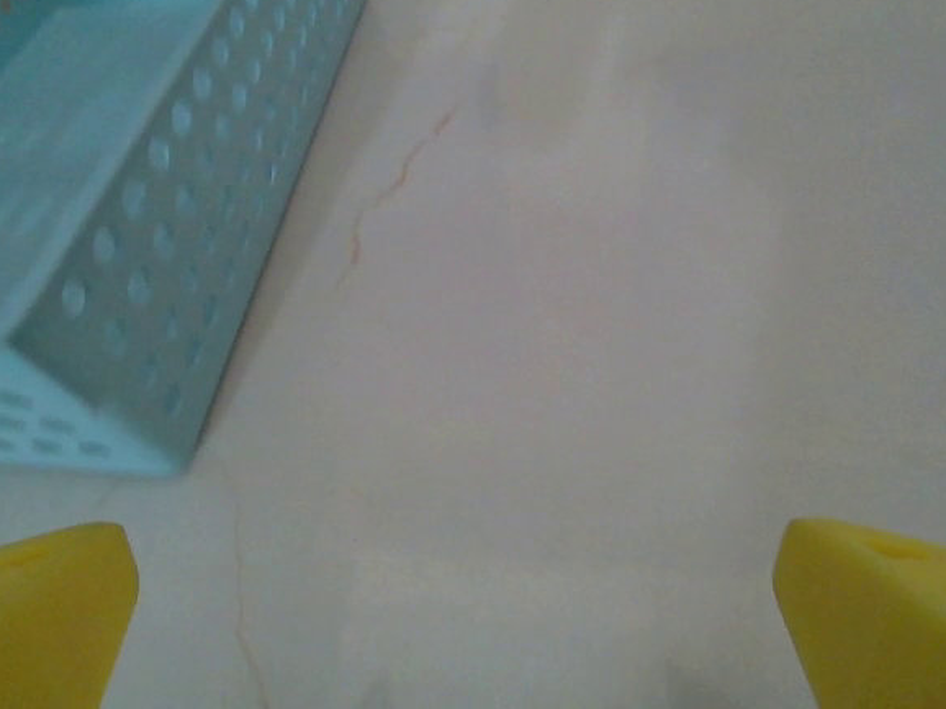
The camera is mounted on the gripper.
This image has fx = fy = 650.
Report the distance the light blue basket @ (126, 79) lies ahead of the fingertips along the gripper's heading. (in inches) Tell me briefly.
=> 10.2 inches.
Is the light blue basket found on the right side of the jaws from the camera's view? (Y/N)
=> N
